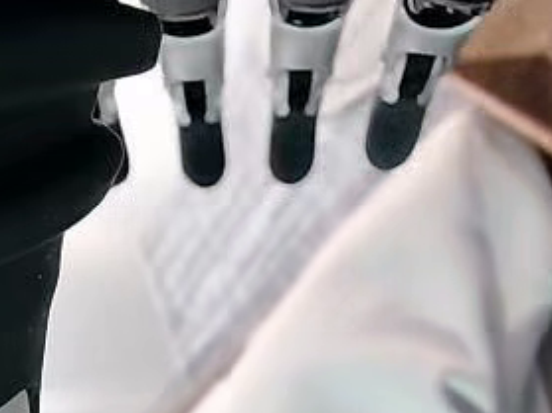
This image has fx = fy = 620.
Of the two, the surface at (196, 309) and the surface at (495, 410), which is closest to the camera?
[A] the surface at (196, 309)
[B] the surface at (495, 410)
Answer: [B] the surface at (495, 410)
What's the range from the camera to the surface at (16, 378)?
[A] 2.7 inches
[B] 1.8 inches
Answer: [A] 2.7 inches
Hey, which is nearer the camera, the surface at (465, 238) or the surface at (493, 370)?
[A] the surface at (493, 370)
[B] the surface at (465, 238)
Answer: [A] the surface at (493, 370)
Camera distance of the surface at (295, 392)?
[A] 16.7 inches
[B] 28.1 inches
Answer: [A] 16.7 inches
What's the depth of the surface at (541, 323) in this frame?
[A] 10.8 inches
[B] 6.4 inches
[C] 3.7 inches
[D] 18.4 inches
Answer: [D] 18.4 inches
